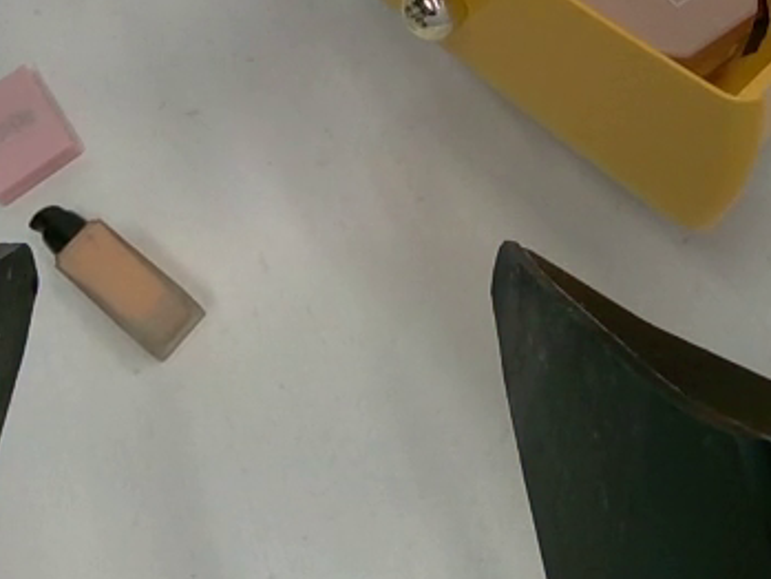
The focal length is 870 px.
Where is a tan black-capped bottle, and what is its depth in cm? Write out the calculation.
Pixel: (113, 275)
Edge pixels: (91, 298), (133, 250)
Apparent span = sqrt((133 - 91)^2 + (298 - 250)^2) = 64 px
Real span ≈ 3.0 cm
Distance = focal length * real span / apparent span = 870 * 3.0 / 64 = 40.8 cm
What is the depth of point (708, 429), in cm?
7.5
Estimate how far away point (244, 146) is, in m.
0.460
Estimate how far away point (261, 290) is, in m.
0.418
